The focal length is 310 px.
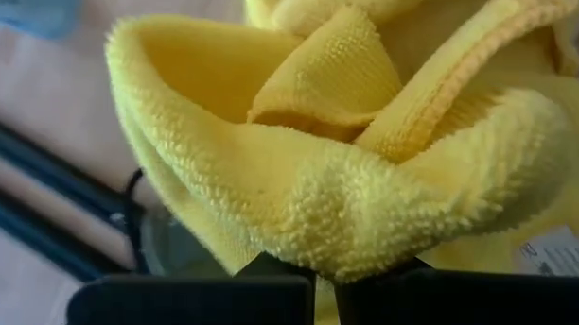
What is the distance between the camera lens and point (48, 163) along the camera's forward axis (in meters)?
0.26

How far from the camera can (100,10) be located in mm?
258

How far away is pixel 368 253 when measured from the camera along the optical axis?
64 mm

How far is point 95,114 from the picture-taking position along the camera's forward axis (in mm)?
264

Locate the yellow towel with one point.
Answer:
(323, 292)

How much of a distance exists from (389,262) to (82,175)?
0.28 m

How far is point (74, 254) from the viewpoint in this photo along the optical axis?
0.25 meters

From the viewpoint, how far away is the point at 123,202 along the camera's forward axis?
25.4 centimetres

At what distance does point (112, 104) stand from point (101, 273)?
140 mm

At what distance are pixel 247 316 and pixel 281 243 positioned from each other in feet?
0.10

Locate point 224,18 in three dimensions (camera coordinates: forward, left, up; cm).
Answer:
(23.7, 5.0, 11.2)

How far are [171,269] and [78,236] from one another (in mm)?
97

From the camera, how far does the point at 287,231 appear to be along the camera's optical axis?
0.07m

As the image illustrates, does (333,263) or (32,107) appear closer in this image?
(333,263)

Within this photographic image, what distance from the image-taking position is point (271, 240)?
0.07 metres

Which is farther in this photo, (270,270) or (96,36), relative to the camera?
(96,36)

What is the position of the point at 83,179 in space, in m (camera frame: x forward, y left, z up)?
(0.258, 0.173, -0.015)

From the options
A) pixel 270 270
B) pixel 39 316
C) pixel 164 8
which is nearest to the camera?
pixel 270 270
